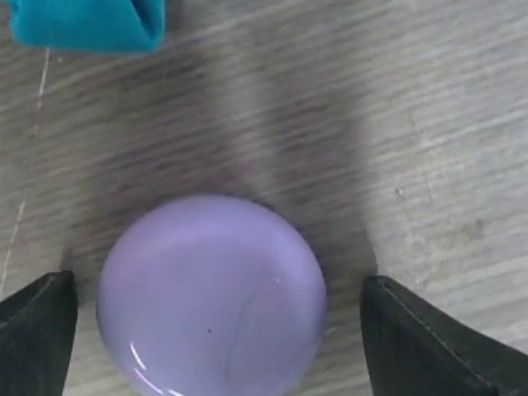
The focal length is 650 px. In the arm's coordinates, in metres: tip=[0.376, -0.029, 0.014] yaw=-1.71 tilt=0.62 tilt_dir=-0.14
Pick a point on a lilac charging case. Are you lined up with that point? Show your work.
Lilac charging case: at (210, 311)
Spot straight below the gripper: (216, 289)
Offset right in the image ≈ 0.000 m
Offset up in the image ≈ 0.003 m
Image right, in the arm's axes = (cos(yaw), sin(yaw)) = (cos(-1.71), sin(-1.71)) = (-0.139, -0.990)
Image up, in the arm's axes = (-sin(yaw), cos(yaw)) = (0.990, -0.139)
Move = offset right × image right + offset up × image up = 0.000 × (-0.139, -0.990) + 0.003 × (0.990, -0.139) = (0.003, 0.000) m
New position = tip + move = (0.376, -0.029) + (0.003, 0.000) = (0.379, -0.029) m
Distance to move = √(0.003² + 0.000²) = 0.003 m
Lined up (within 0.02 m)? 0.003 < 0.02, so yes
